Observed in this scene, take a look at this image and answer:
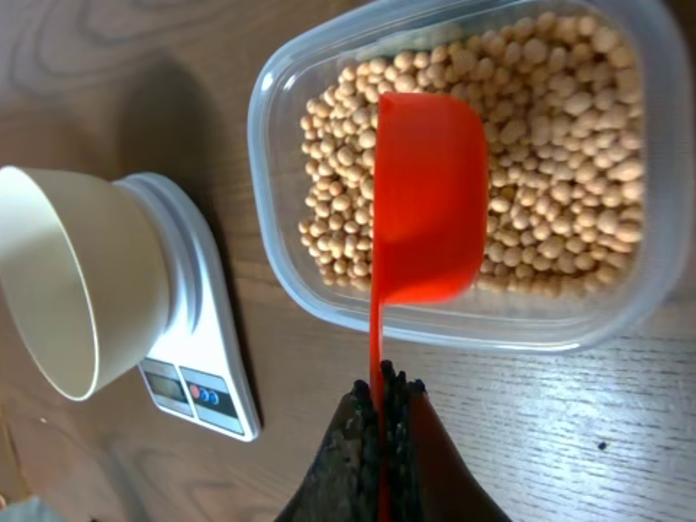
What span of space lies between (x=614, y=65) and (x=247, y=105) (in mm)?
232

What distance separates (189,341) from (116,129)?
20.2 centimetres

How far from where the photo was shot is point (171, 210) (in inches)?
13.71

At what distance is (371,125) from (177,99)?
8.83 inches

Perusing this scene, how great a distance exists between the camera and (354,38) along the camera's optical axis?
165 mm

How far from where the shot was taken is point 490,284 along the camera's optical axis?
0.581ft

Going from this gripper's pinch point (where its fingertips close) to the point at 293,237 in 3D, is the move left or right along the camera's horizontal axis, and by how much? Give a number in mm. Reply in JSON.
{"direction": "left", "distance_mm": 29}

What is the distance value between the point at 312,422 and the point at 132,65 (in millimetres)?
314

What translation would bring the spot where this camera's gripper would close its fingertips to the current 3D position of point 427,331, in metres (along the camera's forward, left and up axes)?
(0.080, -0.025, 0.008)

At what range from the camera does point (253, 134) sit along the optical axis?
0.201m

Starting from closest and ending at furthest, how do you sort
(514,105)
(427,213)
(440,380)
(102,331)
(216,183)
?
(427,213), (514,105), (440,380), (102,331), (216,183)

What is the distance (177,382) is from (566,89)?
1.280 feet

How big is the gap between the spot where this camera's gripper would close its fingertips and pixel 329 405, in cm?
24.3

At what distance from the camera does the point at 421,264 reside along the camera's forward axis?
105 mm

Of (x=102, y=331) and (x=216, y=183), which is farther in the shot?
(x=216, y=183)

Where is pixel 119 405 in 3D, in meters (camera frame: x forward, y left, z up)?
(0.574, 0.273, -0.173)

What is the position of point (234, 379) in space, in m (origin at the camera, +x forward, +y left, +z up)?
(0.364, 0.086, -0.090)

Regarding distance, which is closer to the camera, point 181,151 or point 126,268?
point 126,268

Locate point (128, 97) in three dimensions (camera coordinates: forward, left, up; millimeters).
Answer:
(400, 183, 136)

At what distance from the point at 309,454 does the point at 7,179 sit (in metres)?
0.289

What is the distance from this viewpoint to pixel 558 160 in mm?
155

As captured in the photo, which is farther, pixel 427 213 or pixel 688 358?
pixel 688 358

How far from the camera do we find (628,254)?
0.459 ft

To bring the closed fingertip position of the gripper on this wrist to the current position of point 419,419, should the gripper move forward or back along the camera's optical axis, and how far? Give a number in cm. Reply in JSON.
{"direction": "back", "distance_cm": 2.0}

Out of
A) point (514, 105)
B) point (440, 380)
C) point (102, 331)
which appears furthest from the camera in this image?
point (102, 331)

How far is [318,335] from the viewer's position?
0.318 meters

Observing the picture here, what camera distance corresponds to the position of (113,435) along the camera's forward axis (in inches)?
24.02
